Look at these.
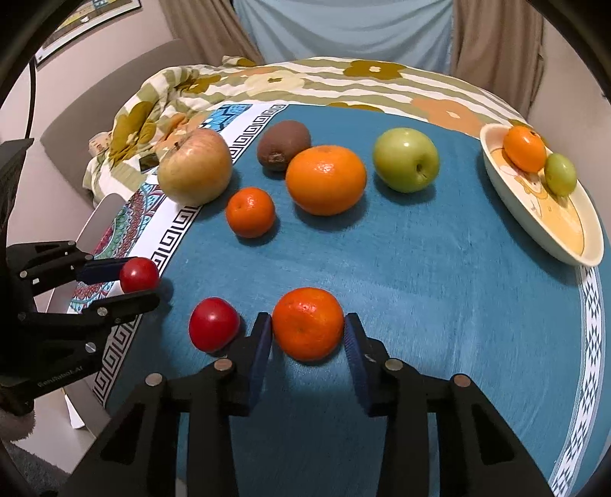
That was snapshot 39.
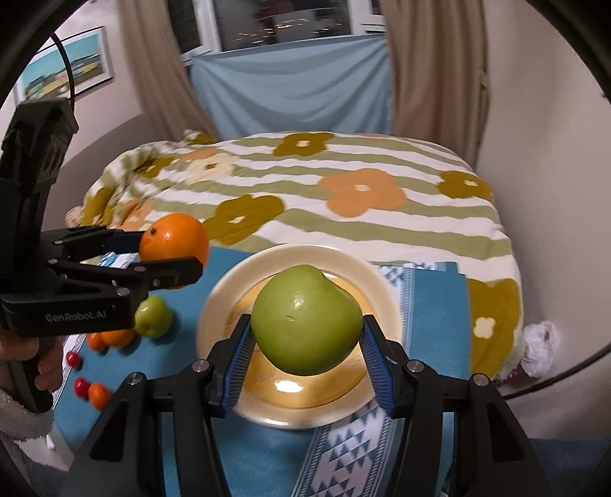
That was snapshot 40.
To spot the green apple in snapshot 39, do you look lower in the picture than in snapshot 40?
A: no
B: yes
A

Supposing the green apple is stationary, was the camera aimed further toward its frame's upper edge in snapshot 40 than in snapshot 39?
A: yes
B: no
A

